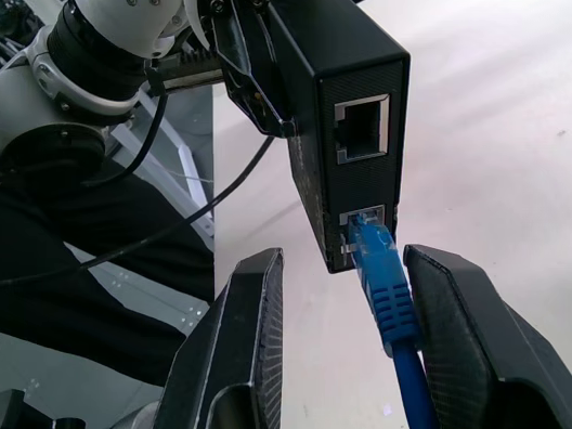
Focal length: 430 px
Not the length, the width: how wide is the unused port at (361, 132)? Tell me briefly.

To fit around the unused port at (361, 132), the fingers should spread 0.012 m.

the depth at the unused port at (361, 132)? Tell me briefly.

The unused port at (361, 132) sits 0.095 m from the camera.

